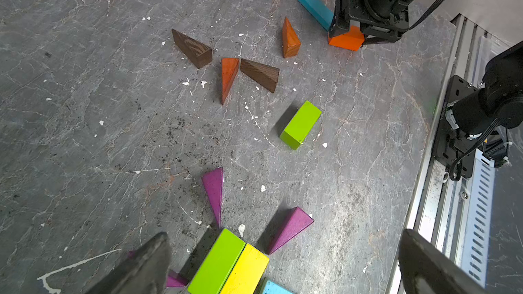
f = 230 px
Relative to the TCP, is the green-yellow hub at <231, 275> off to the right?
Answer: No.
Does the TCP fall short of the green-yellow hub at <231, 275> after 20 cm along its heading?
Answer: No.
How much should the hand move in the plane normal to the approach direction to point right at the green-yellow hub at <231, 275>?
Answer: Left: 5.4 cm, down: 15.2 cm.
